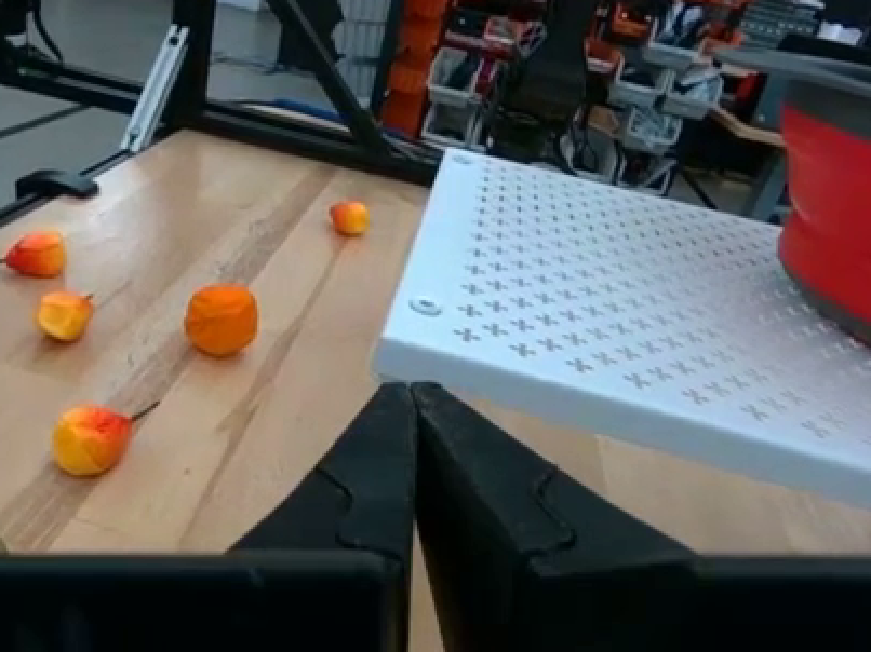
(1) What's the distance from my viewpoint to the small orange fruit at (221, 311)? Report lengths in inches.
Solution: 15.4
(2) Looking at the gripper, is the small orange fruit at (221, 311) off to its left or its right?
Solution: left
